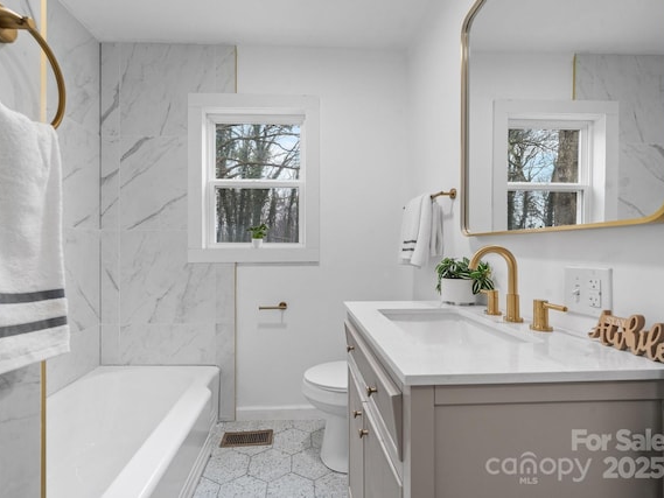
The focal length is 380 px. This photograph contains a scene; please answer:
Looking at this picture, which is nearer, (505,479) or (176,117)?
(505,479)

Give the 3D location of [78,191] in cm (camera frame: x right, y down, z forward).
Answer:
(-145, -33, 211)

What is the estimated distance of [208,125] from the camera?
2.48m

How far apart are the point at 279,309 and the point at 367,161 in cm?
111

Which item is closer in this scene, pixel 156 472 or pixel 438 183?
pixel 156 472

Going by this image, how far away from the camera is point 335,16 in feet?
6.93

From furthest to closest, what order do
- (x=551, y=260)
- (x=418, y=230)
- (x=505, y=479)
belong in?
(x=418, y=230)
(x=551, y=260)
(x=505, y=479)

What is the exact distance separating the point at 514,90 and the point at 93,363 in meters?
2.62

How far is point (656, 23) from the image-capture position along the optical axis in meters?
0.82

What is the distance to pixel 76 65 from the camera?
208 centimetres

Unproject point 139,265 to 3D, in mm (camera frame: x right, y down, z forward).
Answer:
(-1223, 103, 2357)

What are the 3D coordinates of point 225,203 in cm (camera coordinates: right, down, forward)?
(-71, -31, 251)

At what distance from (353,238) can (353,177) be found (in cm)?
39

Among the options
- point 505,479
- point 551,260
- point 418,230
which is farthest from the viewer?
point 418,230

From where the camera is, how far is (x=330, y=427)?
75.5 inches

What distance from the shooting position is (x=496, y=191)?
1385mm

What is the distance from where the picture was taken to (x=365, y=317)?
1.18 m

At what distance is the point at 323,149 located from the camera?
2439 millimetres

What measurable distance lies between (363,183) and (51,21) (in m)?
1.88

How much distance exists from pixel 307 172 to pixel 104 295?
1507 mm

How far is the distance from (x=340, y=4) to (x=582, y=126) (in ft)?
5.03

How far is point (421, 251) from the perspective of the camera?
1805 millimetres

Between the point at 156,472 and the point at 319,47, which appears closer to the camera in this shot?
the point at 156,472
